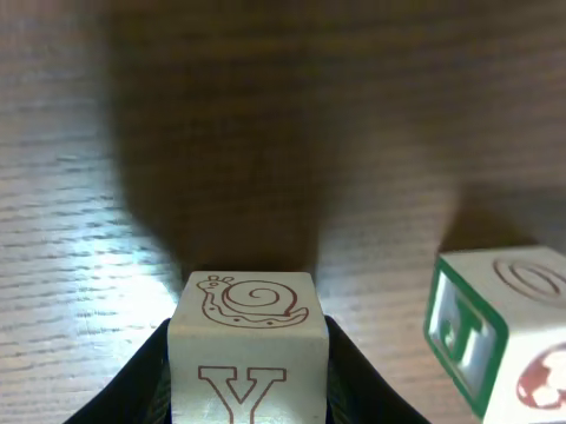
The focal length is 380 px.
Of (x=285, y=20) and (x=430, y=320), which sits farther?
(x=430, y=320)

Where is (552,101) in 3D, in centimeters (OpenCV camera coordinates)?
(6.2, -2.5, 9.4)

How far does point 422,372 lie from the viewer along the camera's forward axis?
0.409ft

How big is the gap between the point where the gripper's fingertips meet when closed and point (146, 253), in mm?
34

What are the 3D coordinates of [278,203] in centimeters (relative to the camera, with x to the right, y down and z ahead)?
(-0.1, -0.2, 9.4)

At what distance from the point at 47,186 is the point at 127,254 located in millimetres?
25

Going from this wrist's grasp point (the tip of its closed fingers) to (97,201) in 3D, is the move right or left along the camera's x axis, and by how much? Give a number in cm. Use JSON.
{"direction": "left", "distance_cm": 3.4}

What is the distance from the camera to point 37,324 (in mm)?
98

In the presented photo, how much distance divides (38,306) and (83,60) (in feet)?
0.216

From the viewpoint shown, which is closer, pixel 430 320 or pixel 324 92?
pixel 324 92

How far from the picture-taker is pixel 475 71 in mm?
89

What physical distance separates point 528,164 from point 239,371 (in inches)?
3.34

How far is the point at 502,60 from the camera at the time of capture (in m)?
0.089

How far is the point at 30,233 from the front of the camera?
3.46 inches

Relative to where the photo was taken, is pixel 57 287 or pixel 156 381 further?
pixel 57 287

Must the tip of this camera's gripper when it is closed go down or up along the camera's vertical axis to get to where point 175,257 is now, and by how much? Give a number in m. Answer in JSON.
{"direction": "up", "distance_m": 0.023}

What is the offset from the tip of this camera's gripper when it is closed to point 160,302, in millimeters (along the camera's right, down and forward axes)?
(-23, -10, 7)

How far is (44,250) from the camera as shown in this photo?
9.0 cm

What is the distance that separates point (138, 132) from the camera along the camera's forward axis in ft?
0.271

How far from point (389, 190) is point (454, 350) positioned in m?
0.043

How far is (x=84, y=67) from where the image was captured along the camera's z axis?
0.248 ft

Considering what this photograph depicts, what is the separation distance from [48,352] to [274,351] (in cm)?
7.3

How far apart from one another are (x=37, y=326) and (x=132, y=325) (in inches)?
1.03

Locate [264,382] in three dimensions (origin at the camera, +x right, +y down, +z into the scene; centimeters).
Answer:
(-0.4, 3.3, 7.3)

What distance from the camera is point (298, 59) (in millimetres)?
82
